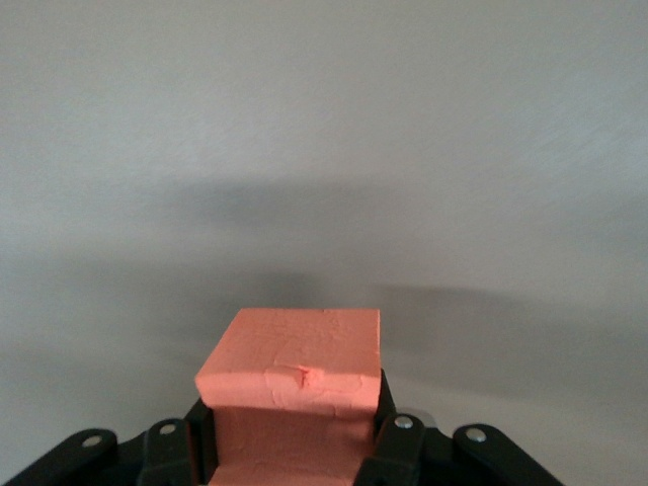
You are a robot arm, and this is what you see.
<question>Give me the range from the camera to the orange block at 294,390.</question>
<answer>approx. 5.0 in</answer>
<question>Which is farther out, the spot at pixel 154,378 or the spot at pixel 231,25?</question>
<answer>the spot at pixel 154,378</answer>
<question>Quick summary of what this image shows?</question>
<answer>A wrist-camera style view of black gripper jaws around an orange-pink block, with a plain grey surface behind it.</answer>
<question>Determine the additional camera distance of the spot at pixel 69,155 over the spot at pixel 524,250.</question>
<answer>approx. 3.3 in</answer>
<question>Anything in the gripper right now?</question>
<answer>Yes, it's holding an orange-pink block between its jaws.</answer>
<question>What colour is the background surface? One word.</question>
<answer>Grey</answer>
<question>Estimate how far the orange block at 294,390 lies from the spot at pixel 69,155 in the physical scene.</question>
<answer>approx. 12.2 in</answer>
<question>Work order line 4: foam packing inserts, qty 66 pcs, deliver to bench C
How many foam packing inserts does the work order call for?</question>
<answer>66 pcs</answer>
